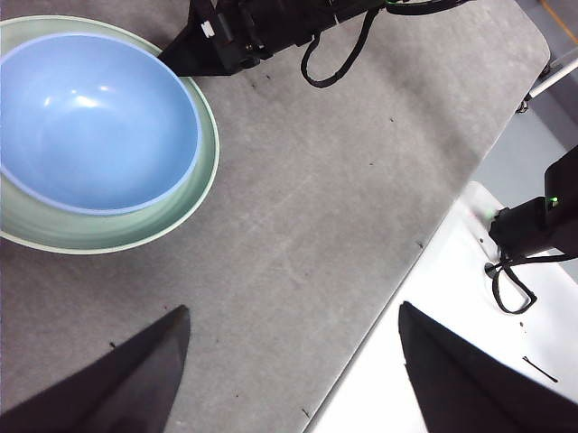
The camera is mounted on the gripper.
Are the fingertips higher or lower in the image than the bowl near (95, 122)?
Lower.
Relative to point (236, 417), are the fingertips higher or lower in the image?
Higher.
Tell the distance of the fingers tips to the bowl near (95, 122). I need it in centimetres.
27.4 cm.
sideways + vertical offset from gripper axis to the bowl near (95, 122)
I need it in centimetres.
Left by 15.7 cm / up by 2.8 cm.
